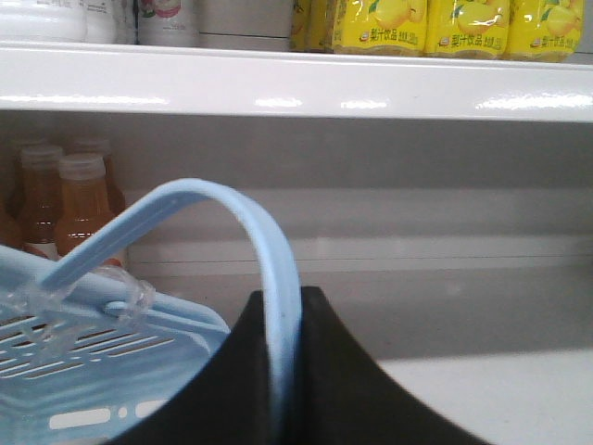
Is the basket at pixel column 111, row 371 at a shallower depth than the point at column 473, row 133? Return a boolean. true
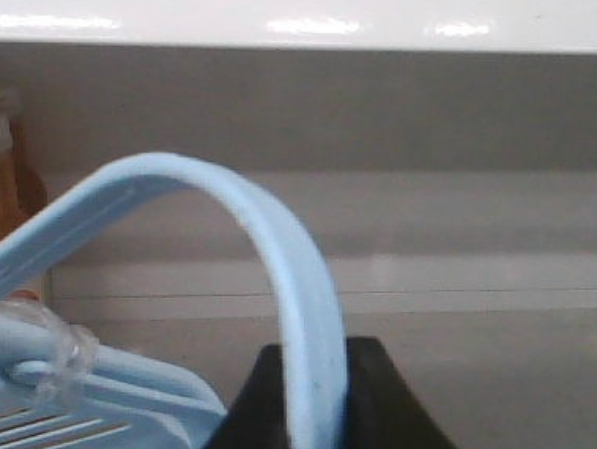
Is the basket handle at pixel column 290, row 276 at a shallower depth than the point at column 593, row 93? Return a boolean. true
